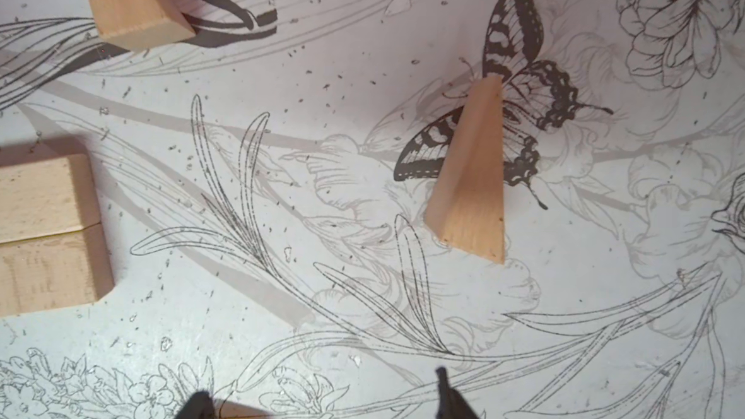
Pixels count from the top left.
Question: Horizontally, is the gripper to the left or right of the printed butterfly located at [542, 104] in the frame?
A. right
B. left
Answer: B

Question: What is the camera-frame offset (left/right, up/down, forward/back) of the printed butterfly located at [542, 104] relative to the small tan block located at [45, 272]?
A. 20.9 centimeters right / 6.6 centimeters up / 0.1 centimeters forward
B. 20.9 centimeters left / 6.6 centimeters down / 0.1 centimeters forward
C. 20.9 centimeters right / 6.6 centimeters down / 0.1 centimeters forward
D. 20.9 centimeters left / 6.6 centimeters up / 0.1 centimeters forward
Answer: A

